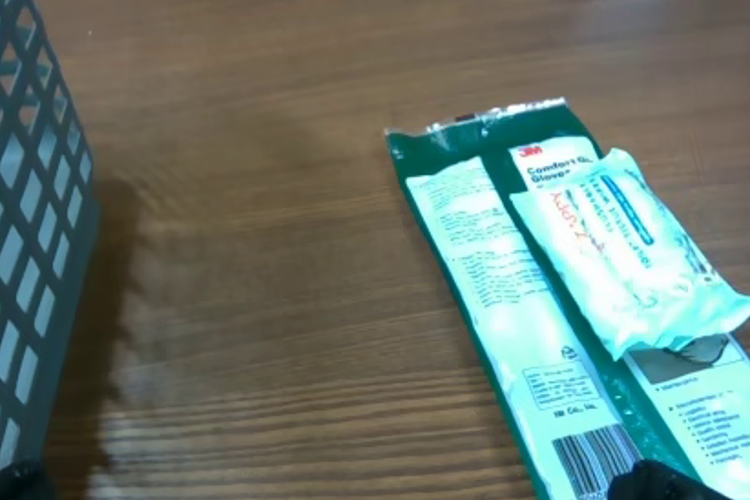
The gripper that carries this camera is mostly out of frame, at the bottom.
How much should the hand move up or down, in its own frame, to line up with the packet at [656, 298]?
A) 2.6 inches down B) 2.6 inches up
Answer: A) 2.6 inches down
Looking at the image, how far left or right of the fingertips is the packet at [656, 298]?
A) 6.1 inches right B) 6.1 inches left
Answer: A) 6.1 inches right
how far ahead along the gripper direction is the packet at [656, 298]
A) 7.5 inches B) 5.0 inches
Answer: A) 7.5 inches
